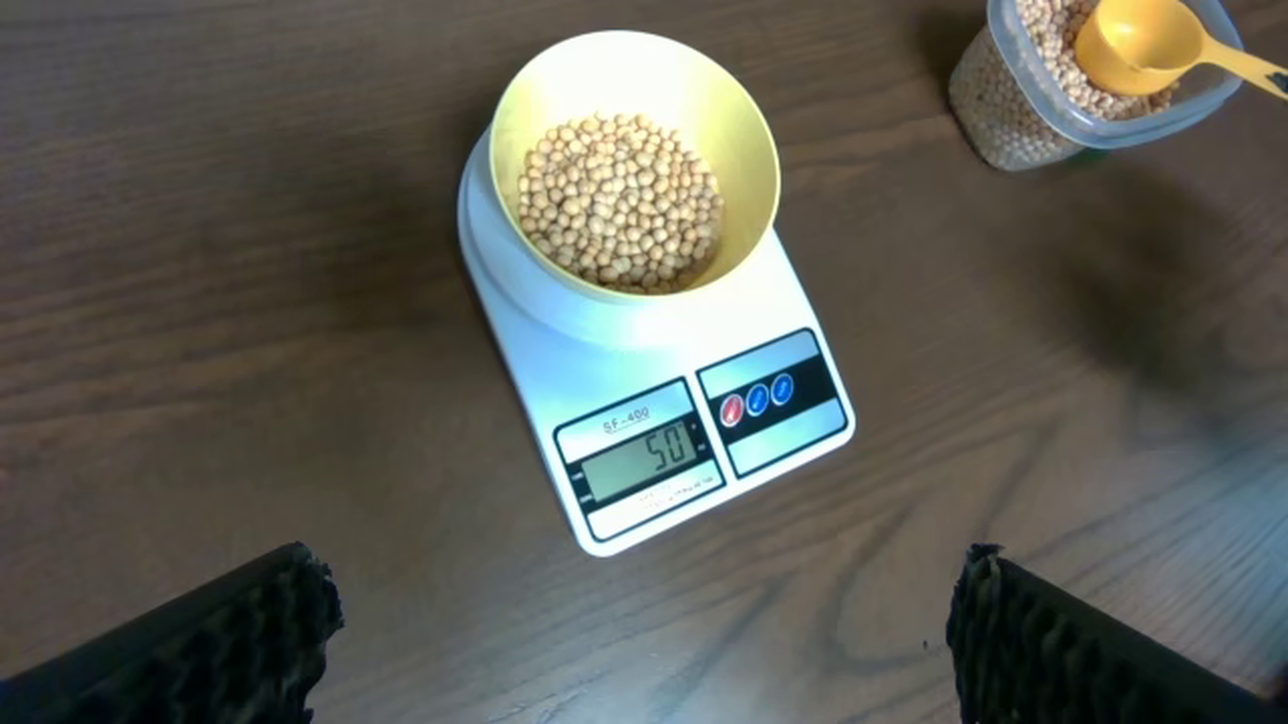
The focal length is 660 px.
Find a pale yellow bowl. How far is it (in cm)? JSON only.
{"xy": [618, 71], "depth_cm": 28.8}
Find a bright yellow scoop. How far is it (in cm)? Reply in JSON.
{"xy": [1142, 43], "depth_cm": 38.8}
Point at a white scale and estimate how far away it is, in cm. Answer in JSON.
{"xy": [687, 401], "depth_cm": 30.7}
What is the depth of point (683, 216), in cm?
29.9
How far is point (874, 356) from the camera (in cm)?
36.0
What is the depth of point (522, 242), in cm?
25.5
